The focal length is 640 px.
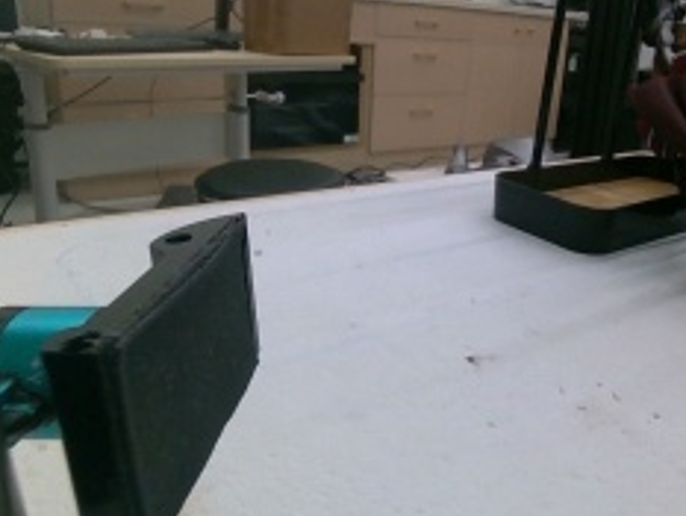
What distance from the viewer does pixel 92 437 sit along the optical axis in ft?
0.233

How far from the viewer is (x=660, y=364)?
0.847ft

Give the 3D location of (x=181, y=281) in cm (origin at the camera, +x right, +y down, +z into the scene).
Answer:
(-1.9, 0.3, 8.2)

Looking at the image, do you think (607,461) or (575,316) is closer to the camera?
(607,461)

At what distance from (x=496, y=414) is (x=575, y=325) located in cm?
8.7

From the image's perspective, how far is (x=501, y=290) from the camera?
1.077ft

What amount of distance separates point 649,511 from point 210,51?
63.24 inches

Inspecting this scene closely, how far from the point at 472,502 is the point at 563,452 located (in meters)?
0.040

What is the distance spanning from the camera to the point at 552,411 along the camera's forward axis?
0.749ft

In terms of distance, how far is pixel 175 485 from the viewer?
0.262 ft

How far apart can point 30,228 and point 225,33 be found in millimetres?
1526

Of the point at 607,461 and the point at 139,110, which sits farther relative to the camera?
the point at 139,110

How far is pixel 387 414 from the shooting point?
0.228 m

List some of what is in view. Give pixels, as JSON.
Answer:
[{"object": "tray", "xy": [587, 204]}]

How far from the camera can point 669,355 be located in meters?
0.265

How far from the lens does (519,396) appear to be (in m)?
0.237

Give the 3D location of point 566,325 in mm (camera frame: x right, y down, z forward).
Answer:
(106, 32, 291)

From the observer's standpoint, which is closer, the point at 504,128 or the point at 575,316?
the point at 575,316
